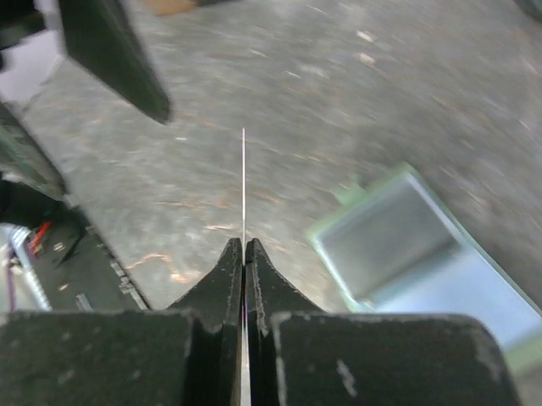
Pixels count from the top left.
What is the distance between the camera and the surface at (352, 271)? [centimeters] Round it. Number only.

29

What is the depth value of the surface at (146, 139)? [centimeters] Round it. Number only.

46

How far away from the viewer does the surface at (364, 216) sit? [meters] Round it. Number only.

0.30

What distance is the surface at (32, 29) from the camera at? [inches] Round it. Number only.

7

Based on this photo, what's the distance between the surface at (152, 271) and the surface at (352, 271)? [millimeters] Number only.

225

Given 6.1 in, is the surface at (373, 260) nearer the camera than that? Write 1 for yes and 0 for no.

0

